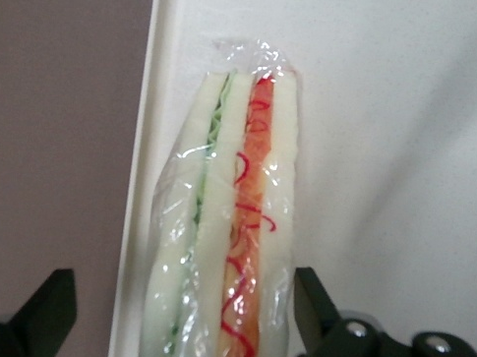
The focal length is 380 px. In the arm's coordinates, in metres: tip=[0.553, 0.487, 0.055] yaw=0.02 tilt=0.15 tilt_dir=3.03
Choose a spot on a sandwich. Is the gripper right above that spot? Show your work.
Sandwich: pixel (222, 230)
Where the gripper would land: (188, 272)
Offset right in the image ≈ 0.015 m
Offset up in the image ≈ 0.020 m
Image right, in the arm's axes = (cos(yaw), sin(yaw)) = (cos(0.02), sin(0.02)) = (1.000, 0.020)
Image up, in the arm's axes = (-sin(yaw), cos(yaw)) = (-0.020, 1.000)
Move = offset right · image right + offset up · image up = 0.015 · (1.000, 0.020) + 0.020 · (-0.020, 1.000) = (0.015, 0.020) m
Goal = tip + move = (0.553, 0.487) + (0.015, 0.020) = (0.568, 0.507) m
Distance to move = √(0.015² + 0.020²) = 0.025 m
Lined up (within 0.02 m)? 0.025 ≥ 0.02, so no
